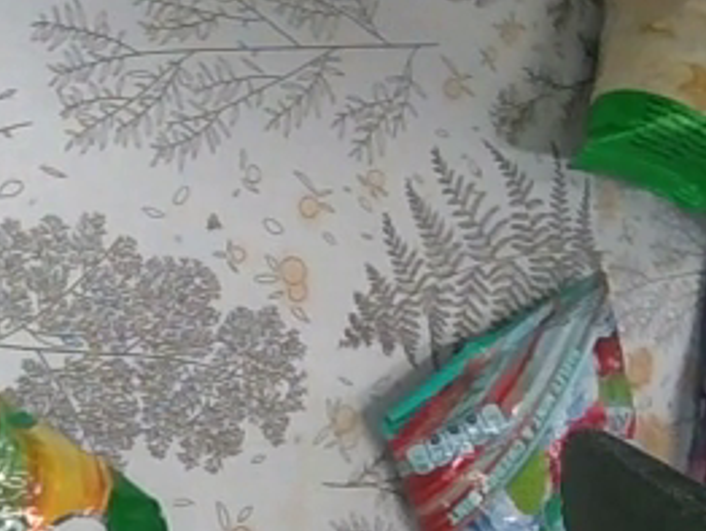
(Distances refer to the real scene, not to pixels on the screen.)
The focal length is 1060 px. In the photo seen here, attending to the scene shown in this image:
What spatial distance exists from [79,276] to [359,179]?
0.120 metres

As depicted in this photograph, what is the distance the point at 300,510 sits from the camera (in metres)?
0.378

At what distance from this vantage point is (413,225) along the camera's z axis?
1.365 feet

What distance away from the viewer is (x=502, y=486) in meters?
0.404

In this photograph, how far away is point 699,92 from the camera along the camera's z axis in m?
0.431

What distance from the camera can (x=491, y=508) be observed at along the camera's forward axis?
0.403 m

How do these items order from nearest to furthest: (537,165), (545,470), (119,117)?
(119,117) → (545,470) → (537,165)

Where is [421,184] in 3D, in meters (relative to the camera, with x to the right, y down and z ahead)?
(0.026, -0.031, 0.418)

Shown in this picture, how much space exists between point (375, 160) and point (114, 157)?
11.0 cm

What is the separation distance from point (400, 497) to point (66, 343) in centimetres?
15.5

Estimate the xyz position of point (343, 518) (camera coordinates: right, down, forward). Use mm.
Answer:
(-4, 95, 392)

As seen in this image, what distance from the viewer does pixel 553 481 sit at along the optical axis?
1.360 ft

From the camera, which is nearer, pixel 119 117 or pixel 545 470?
pixel 119 117

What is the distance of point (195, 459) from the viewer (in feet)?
1.149

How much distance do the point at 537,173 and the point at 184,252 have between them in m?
0.180

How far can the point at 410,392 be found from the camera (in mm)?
412

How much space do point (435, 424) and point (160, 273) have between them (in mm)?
122

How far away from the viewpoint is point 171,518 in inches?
13.52

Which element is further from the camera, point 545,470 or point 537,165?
point 537,165

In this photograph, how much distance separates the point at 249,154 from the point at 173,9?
54 mm

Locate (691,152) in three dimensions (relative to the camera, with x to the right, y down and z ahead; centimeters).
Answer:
(13.7, -4.6, 44.6)

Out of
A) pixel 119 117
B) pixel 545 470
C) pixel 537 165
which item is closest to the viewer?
pixel 119 117

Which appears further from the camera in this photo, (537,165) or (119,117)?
(537,165)
